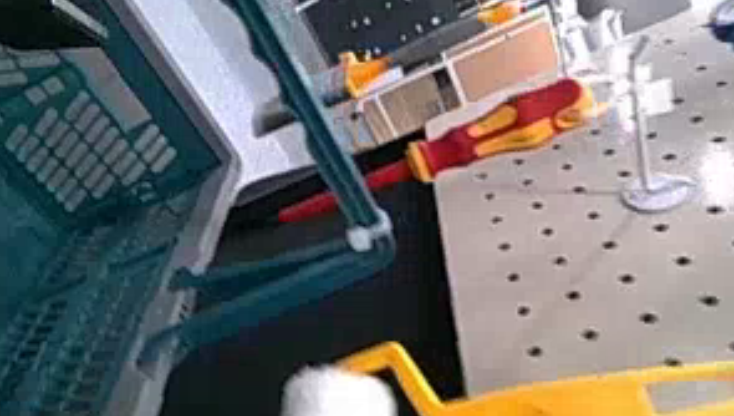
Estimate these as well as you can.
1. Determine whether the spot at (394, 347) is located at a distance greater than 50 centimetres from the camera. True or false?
false
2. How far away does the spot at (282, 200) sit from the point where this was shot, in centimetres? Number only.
53.2
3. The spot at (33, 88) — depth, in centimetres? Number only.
35.0
